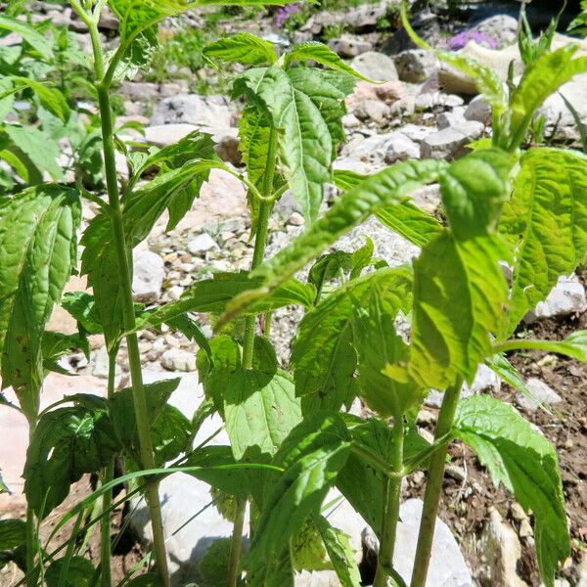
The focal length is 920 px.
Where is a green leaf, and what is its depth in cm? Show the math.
Position in the image: (338, 225)
Edge pixels: (219, 321), (434, 160)
Span in pixels = sqrt((434 - 219)**2 + (321 - 160)**2) = 269 px
Actual span ~ 14.9 cm
Distance from the camera = focal length * actual span / span in pixels = 920 * 14.9 / 269 = 51.0 cm
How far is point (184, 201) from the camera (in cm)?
69.4
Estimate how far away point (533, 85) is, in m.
0.541
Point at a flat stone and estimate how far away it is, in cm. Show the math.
Position in the image: (474, 388)
Edge pixels: (424, 402), (498, 377)
Span in pixels = sqrt((498 - 424)**2 + (402 - 377)**2) = 78 px
Actual span ~ 8.5 cm
Distance from the camera = focal length * actual span / span in pixels = 920 * 8.5 / 78 = 100.3 cm
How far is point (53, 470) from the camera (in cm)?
68.4
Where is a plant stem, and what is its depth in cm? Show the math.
Position in the image: (108, 495)
Edge pixels: (104, 585), (112, 350)
Span in pixels = sqrt((112 - 104)**2 + (585 - 350)**2) = 235 px
Actual span ~ 18.5 cm
Distance from the camera = focal length * actual span / span in pixels = 920 * 18.5 / 235 = 72.4 cm
